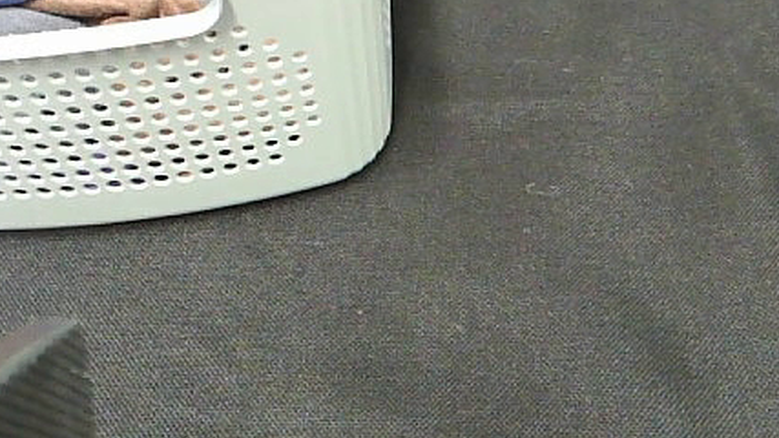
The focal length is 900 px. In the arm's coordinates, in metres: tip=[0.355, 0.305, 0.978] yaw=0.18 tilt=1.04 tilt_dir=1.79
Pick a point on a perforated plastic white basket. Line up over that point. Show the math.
Perforated plastic white basket: pixel (252, 97)
Going straight down, the gripper lands: below the picture
Offset right in the picture ≈ -0.094 m
Offset up in the picture ≈ 0.208 m
Picture right, in the arm's axes = (cos(yaw), sin(yaw)) = (cos(0.18), sin(0.18)) = (0.984, 0.179)
Picture up, in the arm's axes = (-sin(yaw), cos(yaw)) = (-0.179, 0.984)
Move = offset right × picture right + offset up × picture up = -0.094 × (0.984, 0.179) + 0.208 × (-0.179, 0.984) = (-0.130, 0.188) m
Target = tip + move = (0.355, 0.305) + (-0.130, 0.188) = (0.225, 0.493) m
Length of the move = √((-0.130)² + 0.188²) = 0.229 m
Already lined up (within 0.02 m)? 0.229 ≥ 0.02, so no
